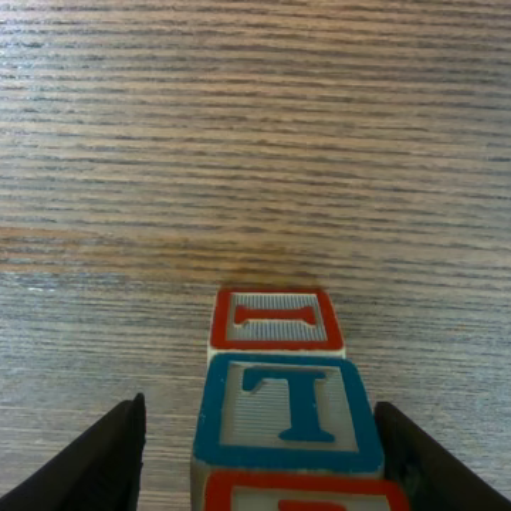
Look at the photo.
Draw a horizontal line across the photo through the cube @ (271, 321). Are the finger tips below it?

yes

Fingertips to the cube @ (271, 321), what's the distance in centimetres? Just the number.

2.4

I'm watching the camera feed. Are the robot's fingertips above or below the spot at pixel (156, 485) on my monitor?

above

